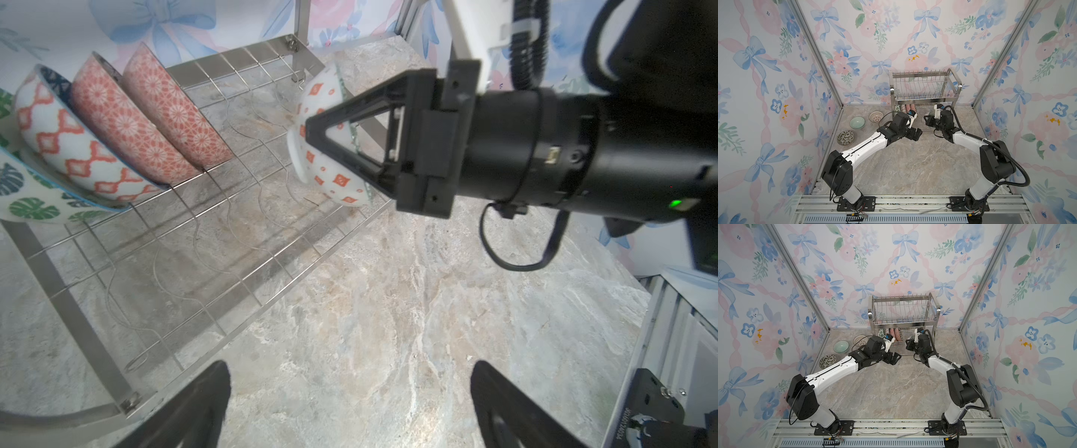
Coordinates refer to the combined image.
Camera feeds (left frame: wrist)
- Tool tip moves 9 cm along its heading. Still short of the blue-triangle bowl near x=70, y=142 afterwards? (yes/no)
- Yes
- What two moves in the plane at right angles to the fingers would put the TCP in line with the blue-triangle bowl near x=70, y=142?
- Left by 20.3 cm / up by 5.9 cm
